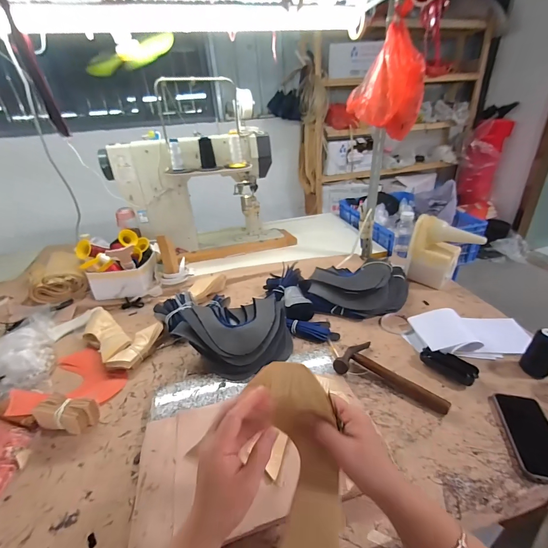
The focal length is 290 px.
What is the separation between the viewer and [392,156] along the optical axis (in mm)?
2324

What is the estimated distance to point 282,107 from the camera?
2.104m

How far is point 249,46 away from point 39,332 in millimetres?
2281

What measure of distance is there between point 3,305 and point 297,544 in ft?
3.594

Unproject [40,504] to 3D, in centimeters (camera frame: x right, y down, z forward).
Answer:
(-36.3, 36.0, 46.3)

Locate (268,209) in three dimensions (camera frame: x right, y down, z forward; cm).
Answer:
(-4.5, -61.3, 276.0)

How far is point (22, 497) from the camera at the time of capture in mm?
475

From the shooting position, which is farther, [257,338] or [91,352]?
[91,352]

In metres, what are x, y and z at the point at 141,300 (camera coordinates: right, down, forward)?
(-0.416, 0.085, 0.932)

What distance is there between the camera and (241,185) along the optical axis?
1.190 m

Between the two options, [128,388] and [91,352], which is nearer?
[128,388]

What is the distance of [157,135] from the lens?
3.519 ft

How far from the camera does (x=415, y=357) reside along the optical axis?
2.164 ft

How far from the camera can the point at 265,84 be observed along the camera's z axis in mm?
2269

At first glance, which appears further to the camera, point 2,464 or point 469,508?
point 2,464

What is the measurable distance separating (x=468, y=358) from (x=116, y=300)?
3.210 ft

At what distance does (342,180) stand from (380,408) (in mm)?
2021

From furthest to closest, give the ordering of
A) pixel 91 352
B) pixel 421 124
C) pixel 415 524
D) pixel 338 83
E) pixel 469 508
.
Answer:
pixel 421 124
pixel 338 83
pixel 91 352
pixel 469 508
pixel 415 524

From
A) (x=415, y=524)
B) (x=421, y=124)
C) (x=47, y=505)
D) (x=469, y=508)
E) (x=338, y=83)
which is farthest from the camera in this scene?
(x=421, y=124)

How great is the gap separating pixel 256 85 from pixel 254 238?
1646mm

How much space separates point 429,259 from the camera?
855 mm

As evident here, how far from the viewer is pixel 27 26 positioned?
828mm

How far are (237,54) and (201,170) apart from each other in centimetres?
160.8
